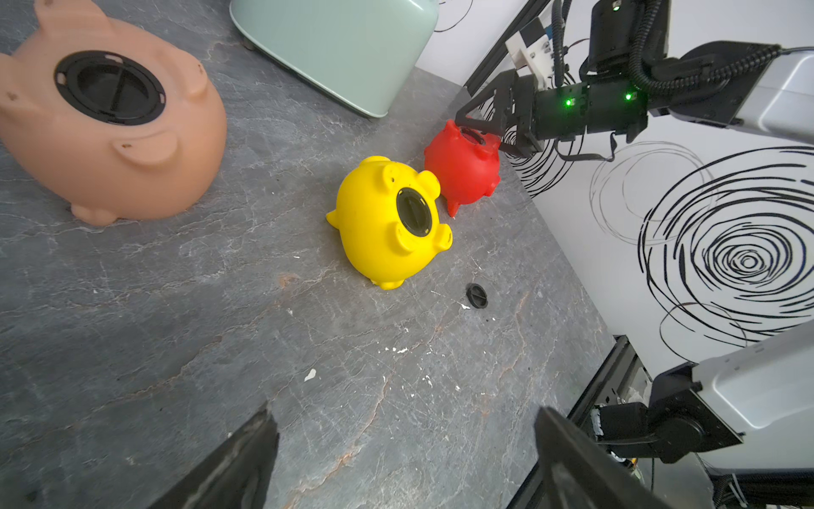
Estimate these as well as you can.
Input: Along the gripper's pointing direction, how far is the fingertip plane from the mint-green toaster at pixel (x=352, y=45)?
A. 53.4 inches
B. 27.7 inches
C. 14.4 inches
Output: C
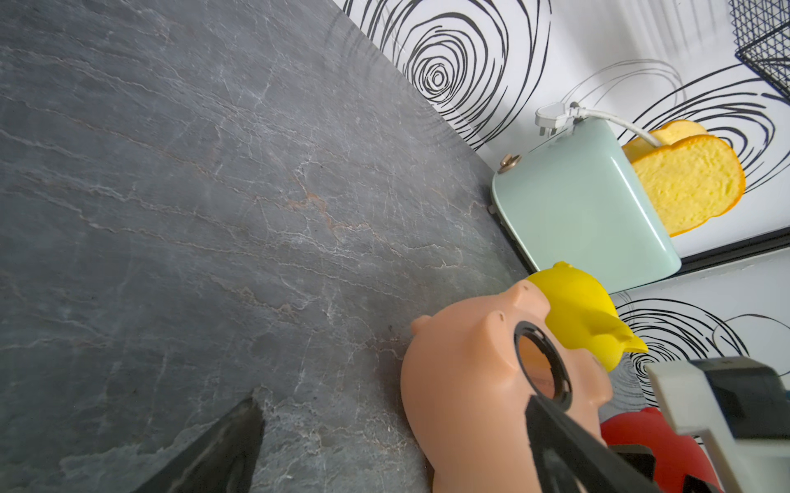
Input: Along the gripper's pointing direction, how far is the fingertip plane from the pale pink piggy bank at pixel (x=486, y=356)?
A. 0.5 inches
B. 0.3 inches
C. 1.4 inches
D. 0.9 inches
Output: C
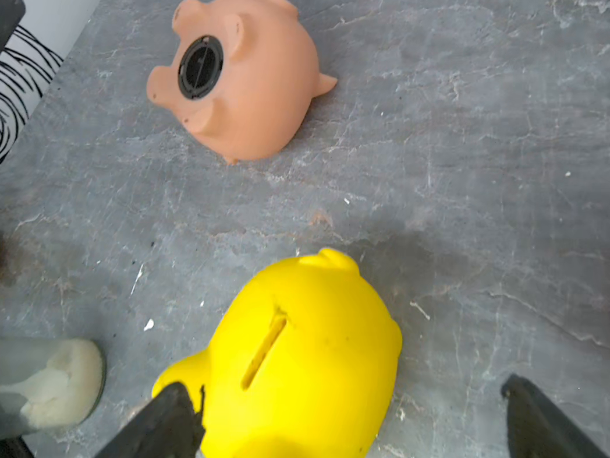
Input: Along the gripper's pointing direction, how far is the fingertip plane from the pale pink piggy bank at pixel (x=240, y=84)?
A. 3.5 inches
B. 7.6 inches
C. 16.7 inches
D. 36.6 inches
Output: B
